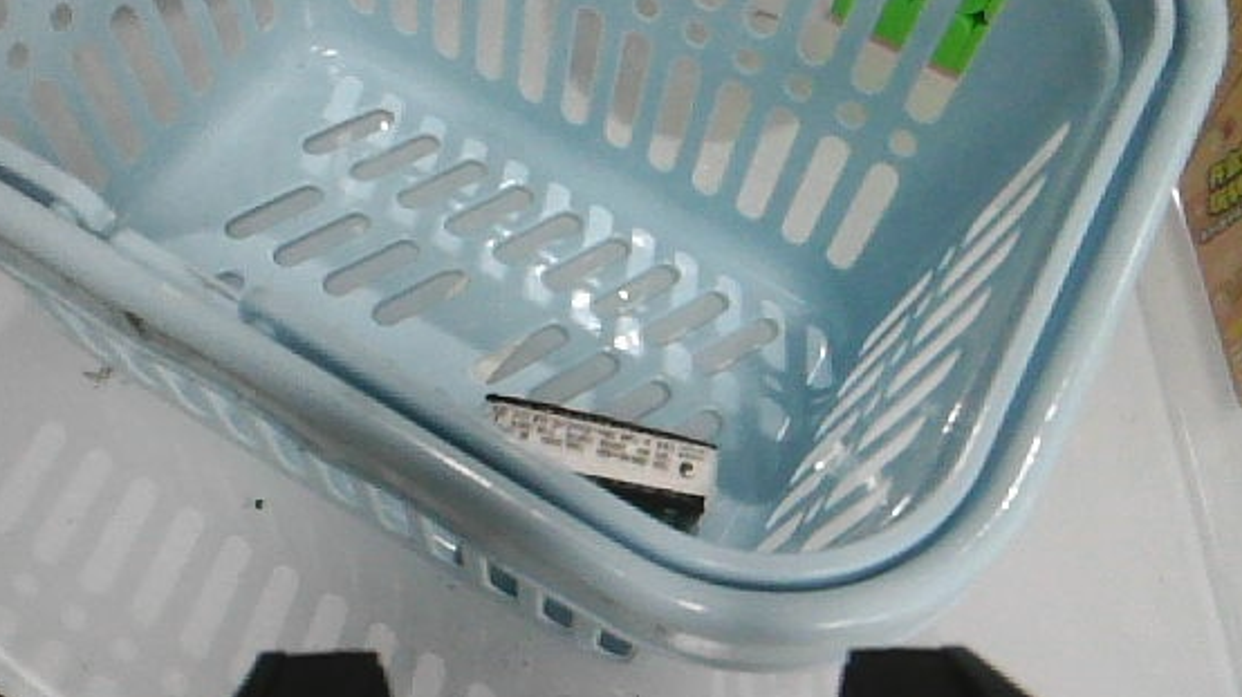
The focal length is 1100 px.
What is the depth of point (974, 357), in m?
0.232
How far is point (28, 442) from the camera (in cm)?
37.8
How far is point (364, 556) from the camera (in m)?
0.374
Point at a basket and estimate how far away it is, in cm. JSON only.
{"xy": [799, 198], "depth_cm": 39.2}
